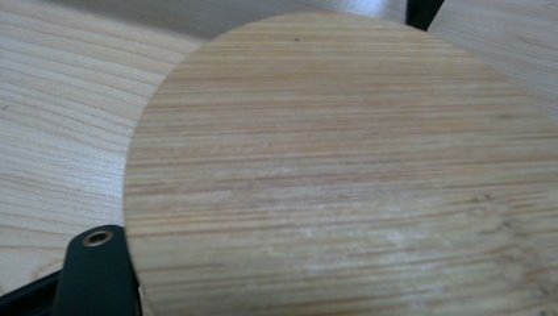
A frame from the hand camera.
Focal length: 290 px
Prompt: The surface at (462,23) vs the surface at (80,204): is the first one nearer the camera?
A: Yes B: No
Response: B

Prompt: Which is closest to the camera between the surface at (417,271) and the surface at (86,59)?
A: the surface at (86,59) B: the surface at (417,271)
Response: B

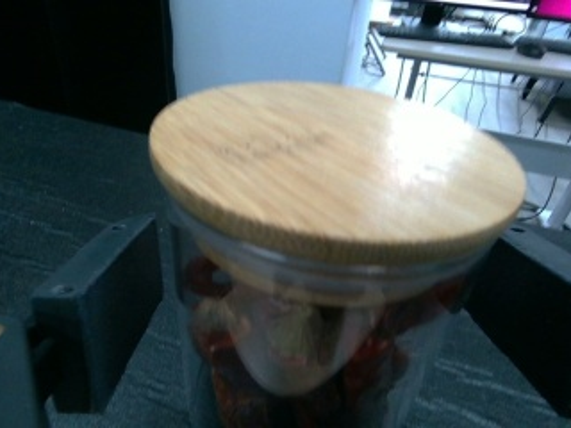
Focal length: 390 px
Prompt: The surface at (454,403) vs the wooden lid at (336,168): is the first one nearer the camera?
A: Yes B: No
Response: B

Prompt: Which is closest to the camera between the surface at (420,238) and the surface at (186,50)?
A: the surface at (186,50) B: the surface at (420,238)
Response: B

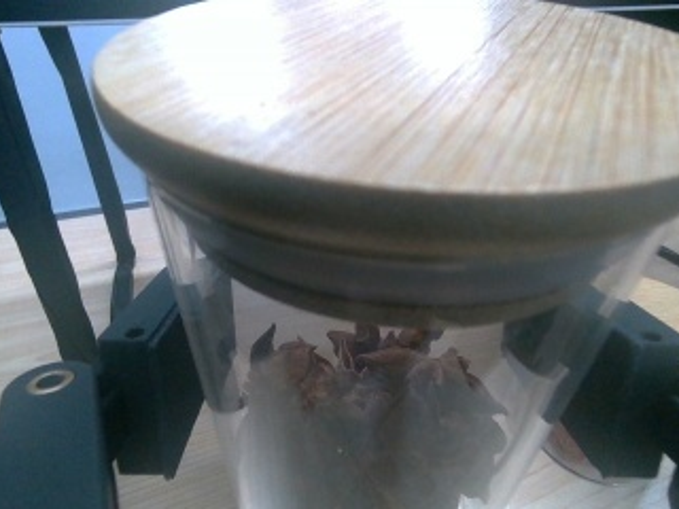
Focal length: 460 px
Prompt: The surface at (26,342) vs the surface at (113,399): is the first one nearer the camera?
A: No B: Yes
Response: A

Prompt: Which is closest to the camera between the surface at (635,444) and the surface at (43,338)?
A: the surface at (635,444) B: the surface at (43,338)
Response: A

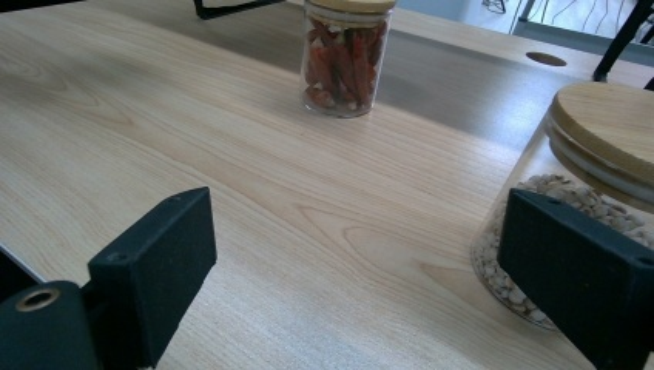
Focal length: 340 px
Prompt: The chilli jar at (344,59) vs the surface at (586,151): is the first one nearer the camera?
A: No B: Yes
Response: A

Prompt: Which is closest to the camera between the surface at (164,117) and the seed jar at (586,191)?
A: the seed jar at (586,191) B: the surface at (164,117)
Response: A

